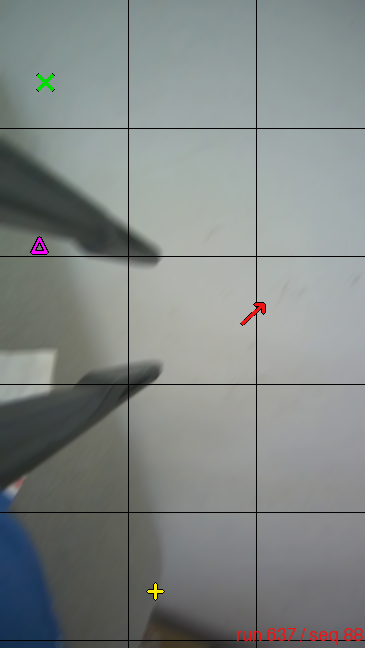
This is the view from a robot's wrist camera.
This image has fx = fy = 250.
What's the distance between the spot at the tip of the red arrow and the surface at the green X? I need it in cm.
56.1 cm
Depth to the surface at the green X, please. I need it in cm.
43.7 cm
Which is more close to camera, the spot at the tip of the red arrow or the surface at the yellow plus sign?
the spot at the tip of the red arrow
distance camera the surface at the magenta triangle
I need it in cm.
36.1 cm
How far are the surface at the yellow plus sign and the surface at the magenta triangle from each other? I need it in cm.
71.7 cm
